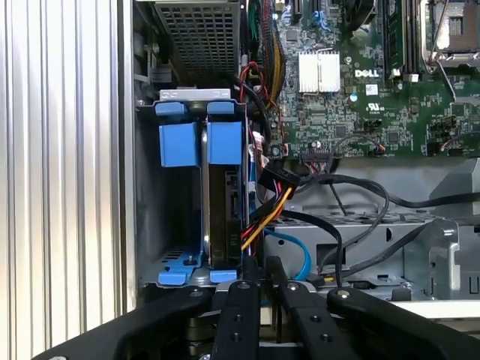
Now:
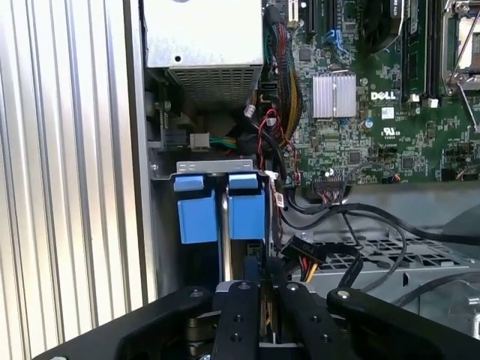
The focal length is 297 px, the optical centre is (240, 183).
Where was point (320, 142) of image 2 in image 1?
[307, 116]
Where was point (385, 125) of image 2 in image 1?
[370, 101]
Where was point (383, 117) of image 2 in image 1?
[367, 93]
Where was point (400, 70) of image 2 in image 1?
[382, 50]
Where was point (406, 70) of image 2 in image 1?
[387, 49]
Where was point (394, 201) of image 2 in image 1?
[382, 176]
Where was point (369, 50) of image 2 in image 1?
[350, 27]
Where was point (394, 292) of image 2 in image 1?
[378, 246]
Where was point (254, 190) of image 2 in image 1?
[231, 116]
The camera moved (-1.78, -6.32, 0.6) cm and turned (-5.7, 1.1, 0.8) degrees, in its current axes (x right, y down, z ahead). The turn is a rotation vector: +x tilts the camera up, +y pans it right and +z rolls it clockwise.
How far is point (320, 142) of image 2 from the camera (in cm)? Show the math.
In image 1: (307, 116)
Lens distortion: small
Without the rotation = (307, 116) rotated by (5.7, -1.1, -0.8) degrees = (302, 84)
Shift in y = 84 - 142 = -58 px
Pixels from centre = 84 - 183 = -99 px
Depth = (focal length × move down - pixels from centre × move ahead) / shift = (297 × (-6.32) - (-99) × 0.6) / (-58) = (-1877.04 - (-59.4)) / (-58) = -1817.64 / (-58) = 31.3 cm
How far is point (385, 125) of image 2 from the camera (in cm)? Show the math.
In image 1: (370, 101)
Lens distortion: small
Without the rotation = (370, 101) rotated by (5.7, -1.1, -0.8) degrees = (366, 67)
Shift in y = 67 - 125 = -58 px
Pixels from centre = 67 - 183 = -116 px
Depth = (focal length × move down - pixels from centre × move ahead) / shift = (297 × (-6.32) - (-116) × 0.6) / (-58) = (-1877.04 - (-69.6)) / (-58) = -1807.44 / (-58) = 31.2 cm
